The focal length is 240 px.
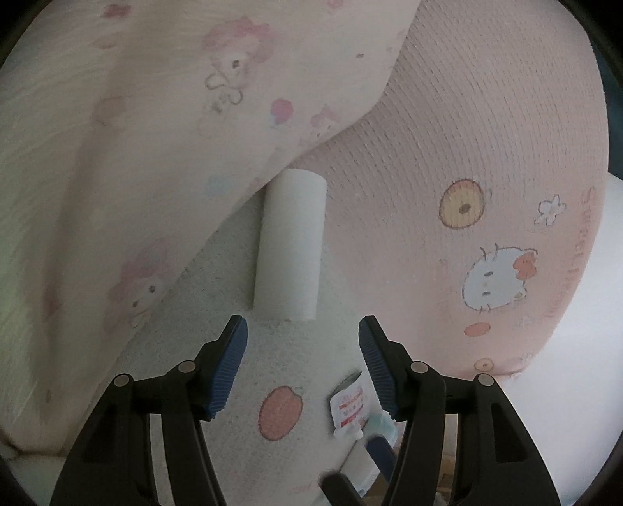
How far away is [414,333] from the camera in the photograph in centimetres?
36.5

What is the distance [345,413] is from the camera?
21.8cm

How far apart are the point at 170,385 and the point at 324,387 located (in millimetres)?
167

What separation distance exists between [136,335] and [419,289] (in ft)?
1.08

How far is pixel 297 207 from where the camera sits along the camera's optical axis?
5.27 inches

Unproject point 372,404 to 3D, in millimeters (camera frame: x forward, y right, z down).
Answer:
(270, 91, 197)

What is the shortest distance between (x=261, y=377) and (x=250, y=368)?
0.039 feet

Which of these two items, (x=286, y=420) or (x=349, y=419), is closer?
(x=286, y=420)

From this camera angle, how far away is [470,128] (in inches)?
6.15

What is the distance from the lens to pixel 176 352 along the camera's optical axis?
10.5cm

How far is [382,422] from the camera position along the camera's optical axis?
27.2 cm

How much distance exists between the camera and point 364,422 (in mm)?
255

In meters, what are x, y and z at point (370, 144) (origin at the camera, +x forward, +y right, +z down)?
(0.185, 0.056, -0.098)

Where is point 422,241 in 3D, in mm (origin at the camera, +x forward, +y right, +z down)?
(253, 135, -20)

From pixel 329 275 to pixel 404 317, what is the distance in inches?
7.51

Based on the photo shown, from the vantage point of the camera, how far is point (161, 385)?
64 mm

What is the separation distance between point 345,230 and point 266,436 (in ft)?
0.60

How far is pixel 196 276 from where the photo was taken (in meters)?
0.12

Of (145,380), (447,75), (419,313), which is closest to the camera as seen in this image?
(145,380)

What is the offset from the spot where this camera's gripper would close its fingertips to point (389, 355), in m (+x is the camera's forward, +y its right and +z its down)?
(-0.049, 0.032, 0.002)

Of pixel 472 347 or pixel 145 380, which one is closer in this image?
pixel 145 380

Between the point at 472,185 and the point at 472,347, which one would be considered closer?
the point at 472,185

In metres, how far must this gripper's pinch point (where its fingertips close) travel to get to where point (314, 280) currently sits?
0.03

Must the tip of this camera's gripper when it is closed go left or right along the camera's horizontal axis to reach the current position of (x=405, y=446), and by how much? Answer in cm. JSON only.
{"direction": "right", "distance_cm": 2.6}

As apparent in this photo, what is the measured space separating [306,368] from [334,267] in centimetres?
8.8

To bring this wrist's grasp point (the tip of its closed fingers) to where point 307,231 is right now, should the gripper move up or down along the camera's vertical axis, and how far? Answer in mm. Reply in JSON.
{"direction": "up", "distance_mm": 50}

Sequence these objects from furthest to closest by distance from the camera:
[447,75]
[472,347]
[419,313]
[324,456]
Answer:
1. [472,347]
2. [419,313]
3. [324,456]
4. [447,75]
